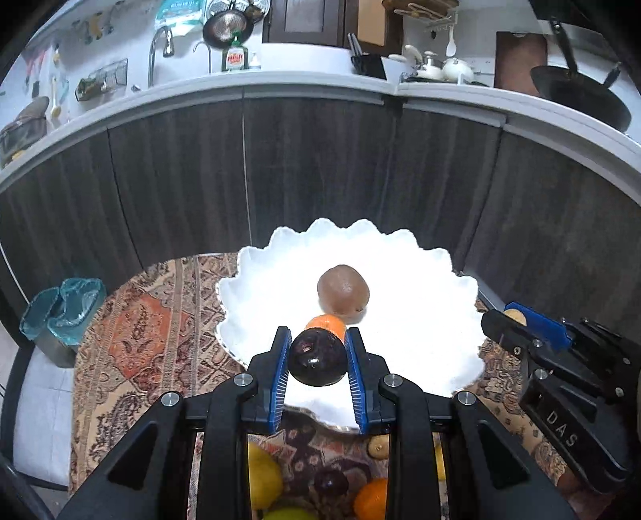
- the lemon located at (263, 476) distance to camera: 11.7 centimetres
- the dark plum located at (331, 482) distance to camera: 13.1 centimetres
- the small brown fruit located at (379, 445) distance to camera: 15.8 centimetres
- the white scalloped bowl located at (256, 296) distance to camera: 27.4 centimetres
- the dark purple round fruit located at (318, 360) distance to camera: 9.9 centimetres
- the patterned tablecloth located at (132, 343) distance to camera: 22.8 centimetres
